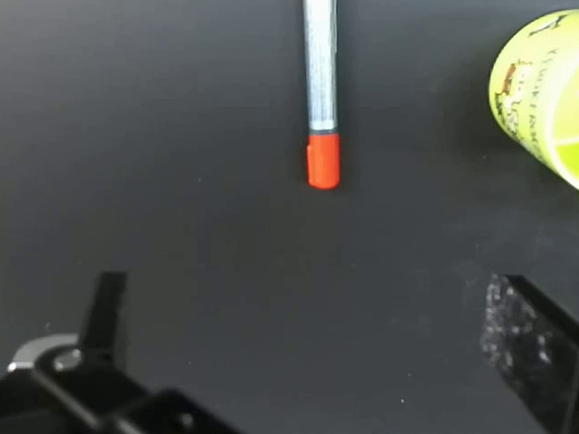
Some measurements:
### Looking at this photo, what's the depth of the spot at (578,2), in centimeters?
41.5 cm

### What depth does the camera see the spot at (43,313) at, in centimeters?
47.9 cm

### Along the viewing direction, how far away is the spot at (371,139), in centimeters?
44.0 cm

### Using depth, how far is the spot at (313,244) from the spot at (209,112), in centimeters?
11.5 cm

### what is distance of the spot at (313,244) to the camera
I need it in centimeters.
46.4 cm

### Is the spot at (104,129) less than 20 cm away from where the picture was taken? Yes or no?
no

